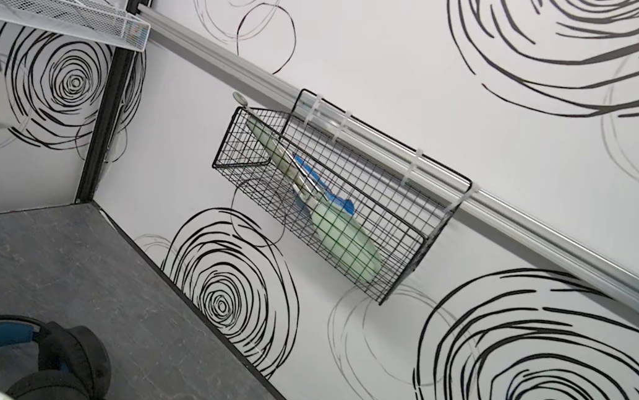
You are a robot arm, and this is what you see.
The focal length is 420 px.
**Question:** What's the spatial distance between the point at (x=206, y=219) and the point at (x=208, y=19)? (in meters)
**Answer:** Looks like 0.361m.

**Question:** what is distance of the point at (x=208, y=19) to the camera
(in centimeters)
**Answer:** Roughly 75.1cm.

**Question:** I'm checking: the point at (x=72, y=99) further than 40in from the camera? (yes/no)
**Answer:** No

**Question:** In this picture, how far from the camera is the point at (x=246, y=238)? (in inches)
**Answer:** The point at (x=246, y=238) sits about 30.2in away.

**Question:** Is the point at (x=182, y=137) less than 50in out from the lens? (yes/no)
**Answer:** Yes

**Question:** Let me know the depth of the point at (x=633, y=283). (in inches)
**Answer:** The point at (x=633, y=283) sits about 20.8in away.

